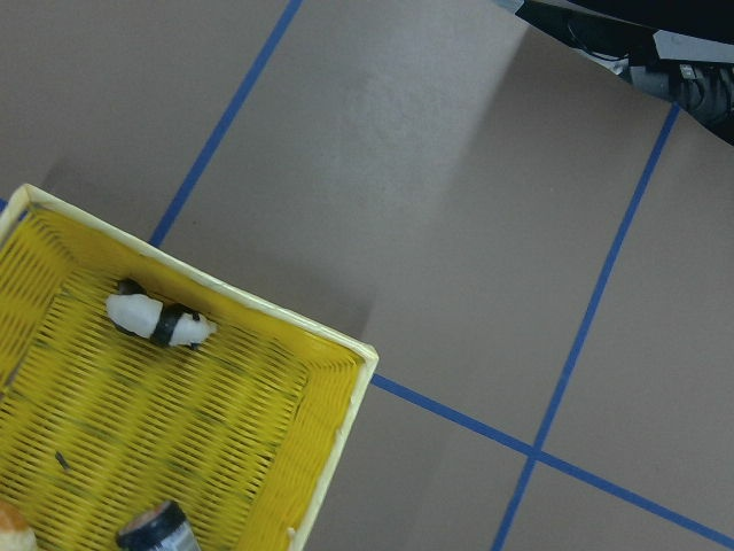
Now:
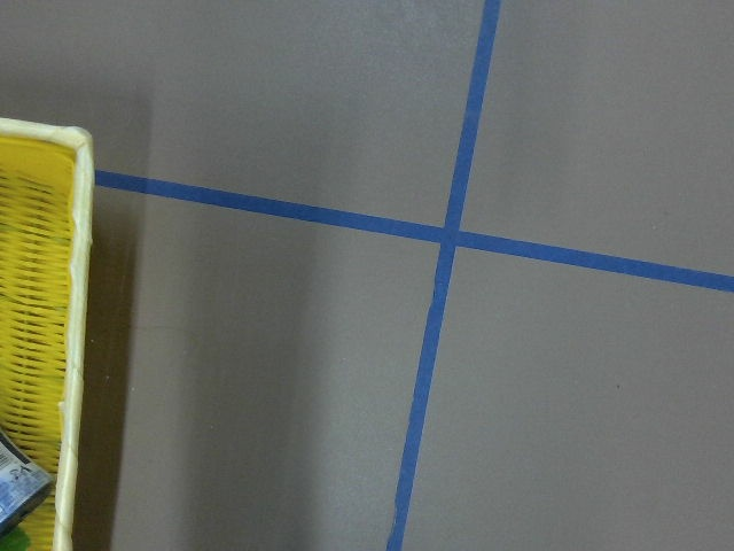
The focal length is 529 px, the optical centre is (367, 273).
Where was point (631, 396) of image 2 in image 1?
[621, 397]
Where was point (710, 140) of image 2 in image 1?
[701, 223]
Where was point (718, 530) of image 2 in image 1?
[662, 497]
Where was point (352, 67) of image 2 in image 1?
[467, 126]
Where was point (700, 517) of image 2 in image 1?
[652, 486]
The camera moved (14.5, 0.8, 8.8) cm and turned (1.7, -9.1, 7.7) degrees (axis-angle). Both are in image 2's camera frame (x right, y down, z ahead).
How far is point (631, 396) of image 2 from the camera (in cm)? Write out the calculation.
Same point in image 1: (621, 397)
Lens distortion: small
Without the rotation = (621, 397) rotated by (-1.7, 9.1, -7.7) degrees = (754, 382)
Disparity in x = 754 - 631 = 123 px
Pixels from centre = 754 - 367 = 387 px
Depth = (focal length * move right - pixels from centre * move ahead) / disparity = (529 * 14.5 - 387 * 8.8) / 123 = (7670.5 - 3405.6) / 123 = 4264.9 / 123 = 34.7 cm
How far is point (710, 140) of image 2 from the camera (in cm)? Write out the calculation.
Same point in image 1: (701, 223)
Lens distortion: small
Without the rotation = (701, 223) rotated by (-1.7, 9.1, -7.7) degrees = (820, 178)
Disparity in x = 820 - 710 = 110 px
Pixels from centre = 820 - 367 = 453 px
Depth = (focal length * move right - pixels from centre * move ahead) / disparity = (529 * 14.5 - 453 * 8.8) / 110 = (7670.5 - 3986.4) / 110 = 3684.1 / 110 = 33.5 cm
